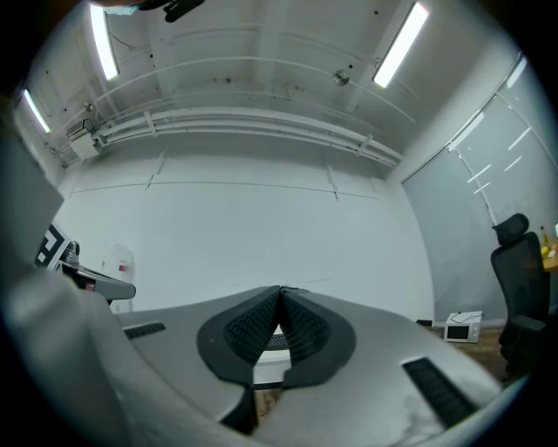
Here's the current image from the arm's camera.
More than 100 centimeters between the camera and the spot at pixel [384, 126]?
Yes
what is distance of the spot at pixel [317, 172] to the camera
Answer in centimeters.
196.1 centimeters
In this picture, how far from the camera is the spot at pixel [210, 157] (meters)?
1.723 meters
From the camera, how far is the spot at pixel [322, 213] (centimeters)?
162.7 centimeters
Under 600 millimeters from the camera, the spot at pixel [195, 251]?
No
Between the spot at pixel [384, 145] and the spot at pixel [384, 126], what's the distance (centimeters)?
52.1 centimeters
